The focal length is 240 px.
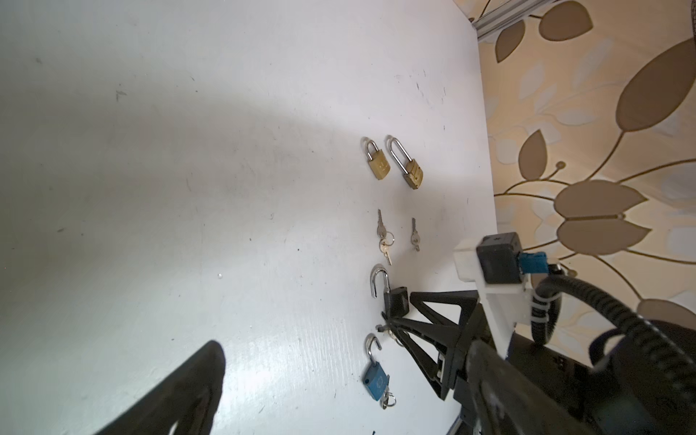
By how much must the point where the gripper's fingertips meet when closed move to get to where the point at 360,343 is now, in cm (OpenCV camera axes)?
(1.4, 7.0, 15.3)

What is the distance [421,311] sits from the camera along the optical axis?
0.294 m

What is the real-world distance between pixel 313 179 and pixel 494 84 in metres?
0.652

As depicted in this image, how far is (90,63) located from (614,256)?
0.802 meters

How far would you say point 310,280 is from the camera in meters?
0.211

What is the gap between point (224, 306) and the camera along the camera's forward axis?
0.536ft

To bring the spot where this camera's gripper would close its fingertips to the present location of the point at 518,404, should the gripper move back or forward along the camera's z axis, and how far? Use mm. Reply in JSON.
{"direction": "back", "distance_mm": 28}

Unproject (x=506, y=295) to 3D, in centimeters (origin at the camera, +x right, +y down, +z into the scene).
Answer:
(12.6, 5.8, 19.2)

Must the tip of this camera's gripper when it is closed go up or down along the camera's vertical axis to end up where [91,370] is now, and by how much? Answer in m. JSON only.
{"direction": "down", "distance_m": 0.020}

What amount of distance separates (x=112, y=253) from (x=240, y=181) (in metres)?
0.079

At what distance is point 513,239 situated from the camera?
0.183 m

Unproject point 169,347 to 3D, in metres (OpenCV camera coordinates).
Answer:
(-0.104, 0.071, 0.142)

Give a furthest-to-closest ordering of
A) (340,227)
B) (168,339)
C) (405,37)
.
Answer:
(405,37) → (340,227) → (168,339)

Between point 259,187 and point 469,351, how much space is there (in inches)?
6.42

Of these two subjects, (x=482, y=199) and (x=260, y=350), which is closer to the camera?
(x=260, y=350)

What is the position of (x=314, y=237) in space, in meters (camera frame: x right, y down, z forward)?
(-0.029, 0.018, 0.218)

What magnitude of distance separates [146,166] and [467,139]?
0.520 metres

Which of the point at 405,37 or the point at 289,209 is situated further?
the point at 405,37

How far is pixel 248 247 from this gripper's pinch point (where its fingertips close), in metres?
0.114

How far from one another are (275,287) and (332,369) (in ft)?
0.313

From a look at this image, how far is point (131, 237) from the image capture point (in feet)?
0.438

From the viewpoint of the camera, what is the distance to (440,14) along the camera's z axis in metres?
0.448

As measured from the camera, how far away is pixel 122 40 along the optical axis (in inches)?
5.41

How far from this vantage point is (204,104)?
164 mm

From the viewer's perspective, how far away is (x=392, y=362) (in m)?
0.279

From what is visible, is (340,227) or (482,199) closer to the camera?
(340,227)

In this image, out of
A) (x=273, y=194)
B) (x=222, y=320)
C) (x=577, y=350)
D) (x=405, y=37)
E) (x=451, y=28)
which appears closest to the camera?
(x=222, y=320)
